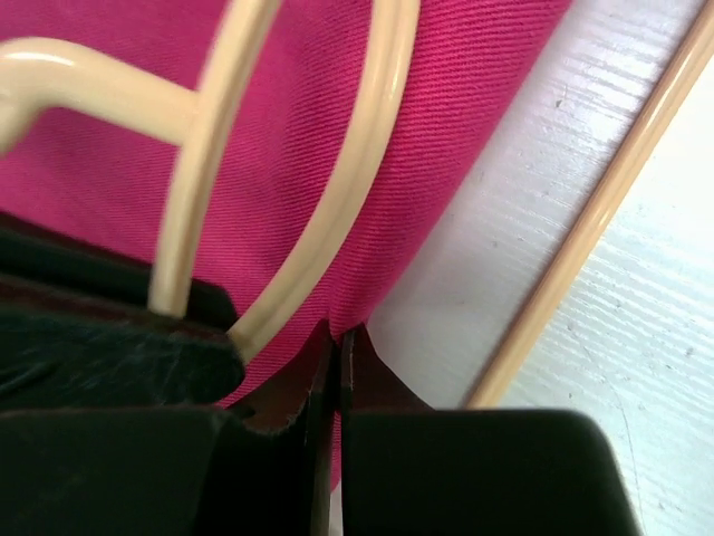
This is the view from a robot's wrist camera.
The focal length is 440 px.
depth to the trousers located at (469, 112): 10.9 cm.
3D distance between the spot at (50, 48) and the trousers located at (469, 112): 8.9 cm.
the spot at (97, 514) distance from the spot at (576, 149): 13.6 cm.
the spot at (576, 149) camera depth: 12.6 cm.
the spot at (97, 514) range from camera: 2.9 cm.
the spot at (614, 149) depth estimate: 12.3 cm.
